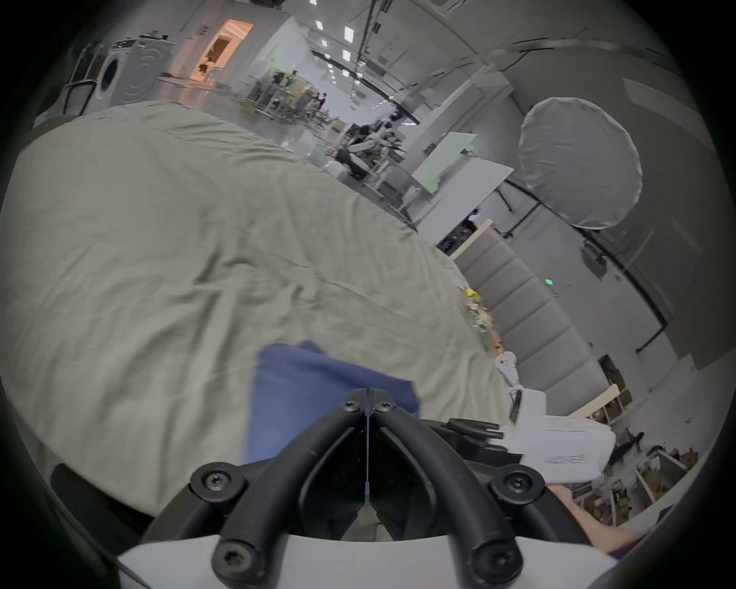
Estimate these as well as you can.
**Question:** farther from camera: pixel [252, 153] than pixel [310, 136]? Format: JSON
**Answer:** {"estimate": false}

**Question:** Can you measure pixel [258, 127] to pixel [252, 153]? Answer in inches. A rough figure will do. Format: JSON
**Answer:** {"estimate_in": 139}

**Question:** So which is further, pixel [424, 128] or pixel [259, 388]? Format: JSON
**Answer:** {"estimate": "pixel [424, 128]"}

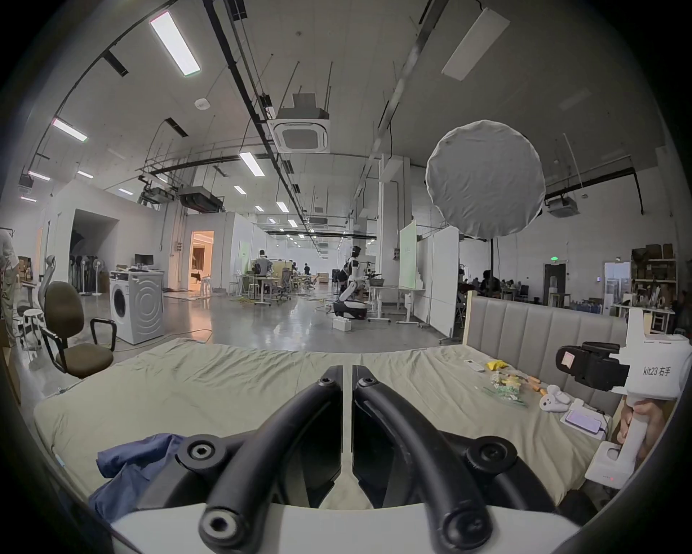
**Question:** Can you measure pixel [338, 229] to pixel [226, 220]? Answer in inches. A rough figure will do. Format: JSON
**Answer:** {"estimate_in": 174}

